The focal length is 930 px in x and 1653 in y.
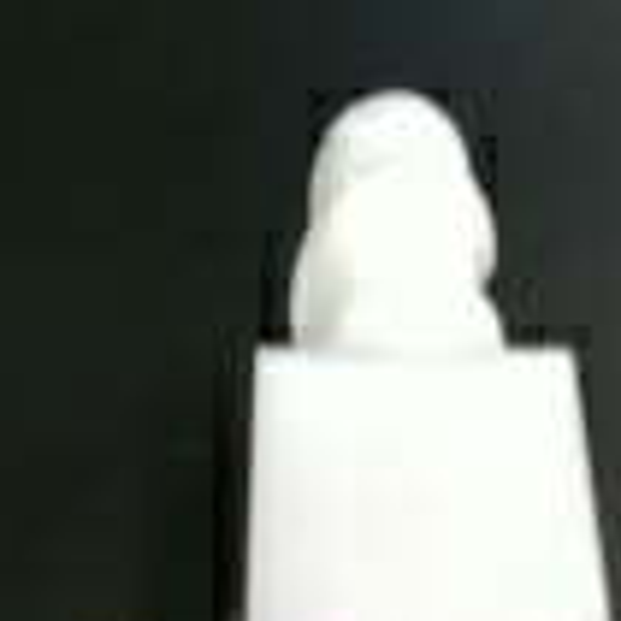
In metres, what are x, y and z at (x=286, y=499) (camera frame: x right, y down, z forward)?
(-0.002, 0.009, 0.078)

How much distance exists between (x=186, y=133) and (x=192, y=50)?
0.01 meters

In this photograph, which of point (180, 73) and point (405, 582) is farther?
point (180, 73)

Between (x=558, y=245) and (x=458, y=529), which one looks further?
(x=558, y=245)

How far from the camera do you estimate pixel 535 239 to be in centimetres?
14.3

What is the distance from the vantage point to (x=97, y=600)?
4.71 inches

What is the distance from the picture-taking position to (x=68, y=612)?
4.68 inches

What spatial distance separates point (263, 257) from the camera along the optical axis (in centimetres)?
14.0

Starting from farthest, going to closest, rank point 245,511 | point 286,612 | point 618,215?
point 618,215, point 245,511, point 286,612

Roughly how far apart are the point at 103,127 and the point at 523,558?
92 mm

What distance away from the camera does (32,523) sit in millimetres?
123

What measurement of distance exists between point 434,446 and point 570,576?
13 millimetres

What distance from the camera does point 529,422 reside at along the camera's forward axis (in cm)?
8.0

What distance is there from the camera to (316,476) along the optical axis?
0.258 ft

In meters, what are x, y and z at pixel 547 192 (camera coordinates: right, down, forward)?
(0.038, -0.011, 0.146)

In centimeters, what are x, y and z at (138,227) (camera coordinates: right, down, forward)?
(-2.6, -0.7, 14.1)

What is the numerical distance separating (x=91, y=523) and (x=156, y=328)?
0.062 ft

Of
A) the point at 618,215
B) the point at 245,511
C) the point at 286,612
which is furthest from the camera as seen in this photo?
the point at 618,215

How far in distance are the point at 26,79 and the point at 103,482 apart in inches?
1.82

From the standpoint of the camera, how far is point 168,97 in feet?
0.50

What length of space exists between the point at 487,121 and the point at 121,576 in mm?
71

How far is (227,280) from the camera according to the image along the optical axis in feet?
0.45

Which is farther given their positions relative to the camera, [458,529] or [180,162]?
[180,162]
